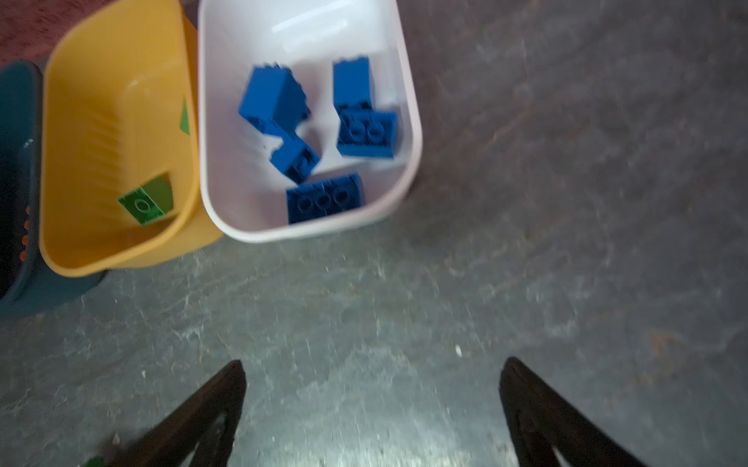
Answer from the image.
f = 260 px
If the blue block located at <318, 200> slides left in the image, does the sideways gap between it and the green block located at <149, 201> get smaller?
yes

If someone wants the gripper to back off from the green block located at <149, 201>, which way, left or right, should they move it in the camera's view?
right

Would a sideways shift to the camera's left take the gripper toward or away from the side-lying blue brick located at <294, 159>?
toward

